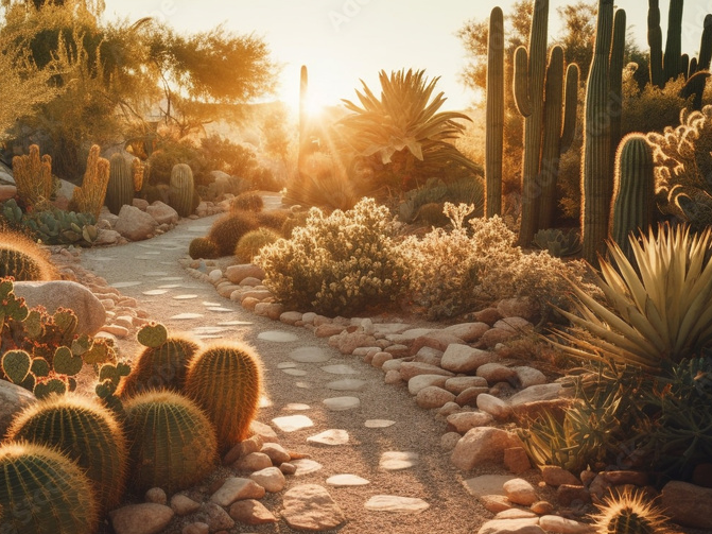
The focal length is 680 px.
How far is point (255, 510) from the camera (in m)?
3.686
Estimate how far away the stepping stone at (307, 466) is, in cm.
439.8
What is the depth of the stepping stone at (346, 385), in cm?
607.0
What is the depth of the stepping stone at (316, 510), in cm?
378.5
